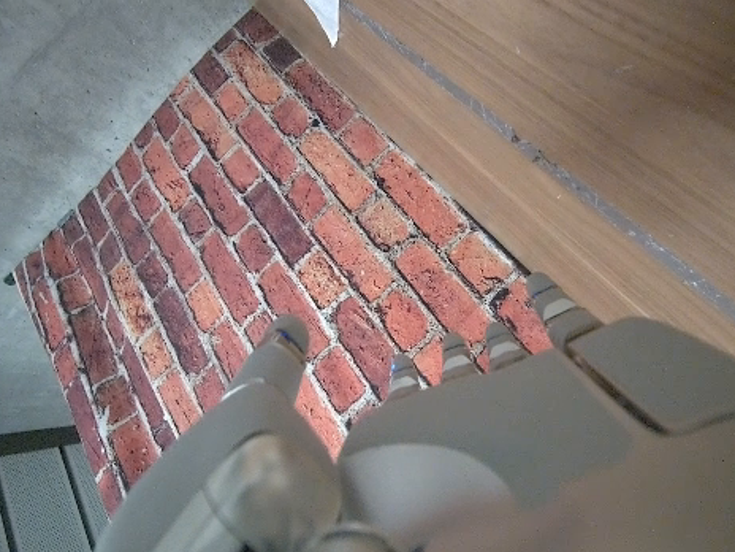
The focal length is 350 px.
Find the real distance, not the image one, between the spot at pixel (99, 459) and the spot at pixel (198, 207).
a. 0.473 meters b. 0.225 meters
a
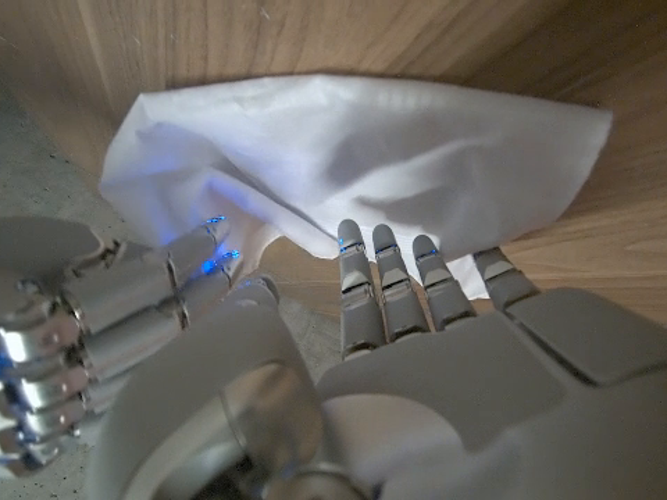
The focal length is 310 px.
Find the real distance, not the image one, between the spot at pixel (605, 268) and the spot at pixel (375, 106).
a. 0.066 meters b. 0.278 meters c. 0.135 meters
c
